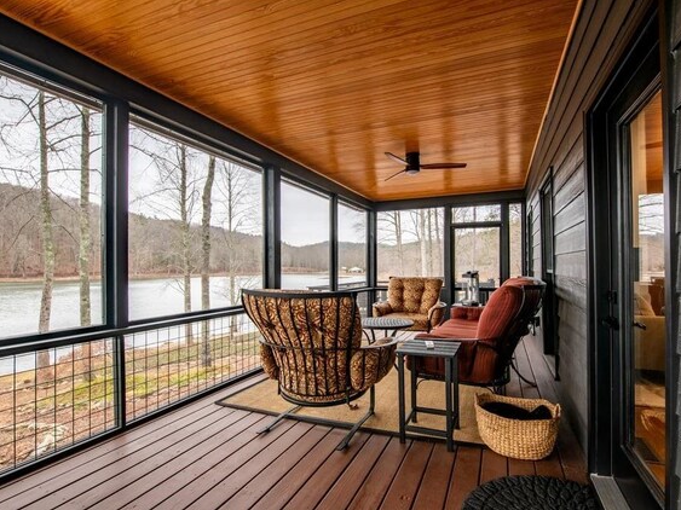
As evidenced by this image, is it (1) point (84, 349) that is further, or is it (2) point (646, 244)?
(1) point (84, 349)

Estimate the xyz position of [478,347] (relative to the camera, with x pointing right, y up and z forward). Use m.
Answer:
(1.00, -0.67, 2.69)

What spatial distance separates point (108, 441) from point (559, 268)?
3596mm

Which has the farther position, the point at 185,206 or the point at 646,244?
the point at 185,206

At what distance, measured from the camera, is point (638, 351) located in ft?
5.39

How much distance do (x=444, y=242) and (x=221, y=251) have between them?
15.6ft

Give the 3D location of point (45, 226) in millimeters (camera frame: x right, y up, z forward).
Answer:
(-1891, 182, 2435)

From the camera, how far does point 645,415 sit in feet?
5.24

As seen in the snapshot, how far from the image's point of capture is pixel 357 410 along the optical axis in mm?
3021

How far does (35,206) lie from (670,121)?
312cm

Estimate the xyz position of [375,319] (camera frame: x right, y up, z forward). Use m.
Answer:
(0.43, -0.80, 4.61)

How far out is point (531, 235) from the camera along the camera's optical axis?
5.71m

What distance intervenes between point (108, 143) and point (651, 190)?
10.6 ft

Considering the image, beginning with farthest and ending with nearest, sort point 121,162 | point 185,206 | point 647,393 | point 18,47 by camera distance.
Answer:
1. point 185,206
2. point 121,162
3. point 18,47
4. point 647,393

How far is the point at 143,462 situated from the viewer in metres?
2.27

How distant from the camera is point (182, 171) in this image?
3611 mm

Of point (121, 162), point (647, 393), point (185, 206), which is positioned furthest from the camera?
point (185, 206)

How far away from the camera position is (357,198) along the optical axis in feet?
23.4

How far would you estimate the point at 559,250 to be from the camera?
305 centimetres

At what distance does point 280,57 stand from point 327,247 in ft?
12.2

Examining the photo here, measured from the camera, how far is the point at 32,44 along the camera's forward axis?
2.25 m

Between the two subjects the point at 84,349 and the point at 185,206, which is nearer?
the point at 84,349

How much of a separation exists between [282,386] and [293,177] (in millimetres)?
3151
